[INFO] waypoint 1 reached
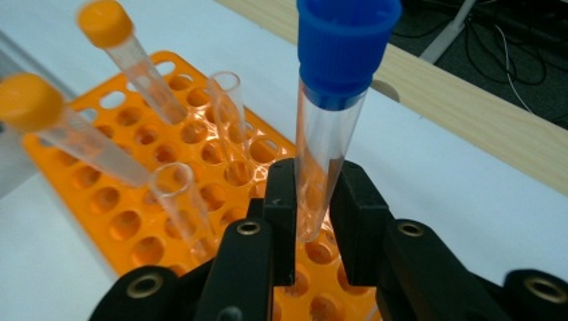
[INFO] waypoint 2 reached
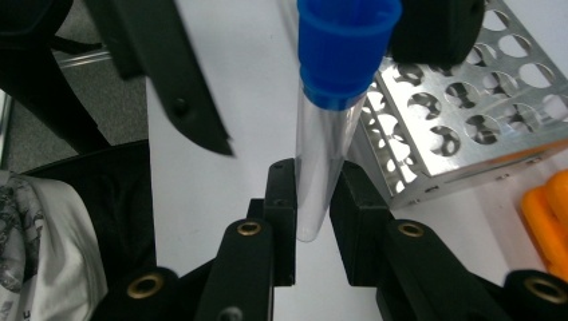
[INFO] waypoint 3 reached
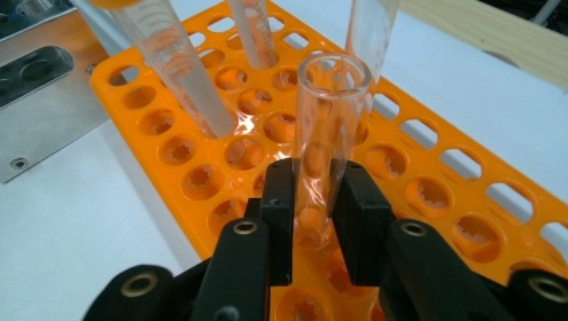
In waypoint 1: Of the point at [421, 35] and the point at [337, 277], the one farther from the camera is the point at [421, 35].
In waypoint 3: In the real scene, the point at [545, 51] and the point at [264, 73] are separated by 26.2 cm, point to point.
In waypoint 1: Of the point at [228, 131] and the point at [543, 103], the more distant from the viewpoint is the point at [543, 103].
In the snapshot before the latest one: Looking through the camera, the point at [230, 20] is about 30.3 cm away.
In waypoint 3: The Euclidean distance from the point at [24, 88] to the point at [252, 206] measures 17.1 cm.
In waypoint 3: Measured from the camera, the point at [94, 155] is 19.7 cm away.
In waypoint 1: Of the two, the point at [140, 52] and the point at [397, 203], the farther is the point at [397, 203].
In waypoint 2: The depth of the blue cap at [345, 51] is 3.7 cm.
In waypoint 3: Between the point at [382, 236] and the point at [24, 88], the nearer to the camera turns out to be the point at [382, 236].
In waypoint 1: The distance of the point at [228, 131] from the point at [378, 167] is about 14.1 cm.
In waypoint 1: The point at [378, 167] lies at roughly 23.9 cm from the camera.
